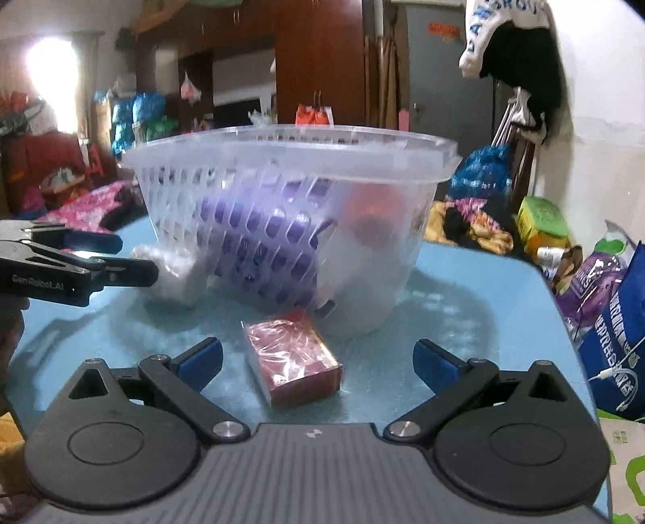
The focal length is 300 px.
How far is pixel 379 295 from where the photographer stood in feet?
0.598

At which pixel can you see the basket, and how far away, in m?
[290,161], 0.131 m

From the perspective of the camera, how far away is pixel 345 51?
190.5cm

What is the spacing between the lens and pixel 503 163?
4.361ft

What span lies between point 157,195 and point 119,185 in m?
2.123

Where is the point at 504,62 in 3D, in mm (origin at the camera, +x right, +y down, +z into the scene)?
(711, -802, 781)

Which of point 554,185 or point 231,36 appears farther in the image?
point 231,36

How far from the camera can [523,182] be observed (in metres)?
1.236

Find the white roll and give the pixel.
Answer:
(173, 274)

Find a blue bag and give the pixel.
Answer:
[617, 339]

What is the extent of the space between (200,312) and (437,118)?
8.551 feet

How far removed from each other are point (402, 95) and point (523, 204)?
1.809 metres

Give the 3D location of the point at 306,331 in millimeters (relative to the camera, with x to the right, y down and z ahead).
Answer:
(-7, 33, 160)

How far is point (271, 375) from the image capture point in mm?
141

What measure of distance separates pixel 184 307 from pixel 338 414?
0.503 feet

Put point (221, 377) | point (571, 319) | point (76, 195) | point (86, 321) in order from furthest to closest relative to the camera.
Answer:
point (76, 195), point (571, 319), point (86, 321), point (221, 377)

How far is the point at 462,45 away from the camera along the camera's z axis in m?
1.776

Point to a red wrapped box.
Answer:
(292,357)

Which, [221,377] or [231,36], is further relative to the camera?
[231,36]

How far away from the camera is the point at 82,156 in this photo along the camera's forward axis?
89.96 inches

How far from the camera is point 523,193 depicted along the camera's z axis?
4.124ft
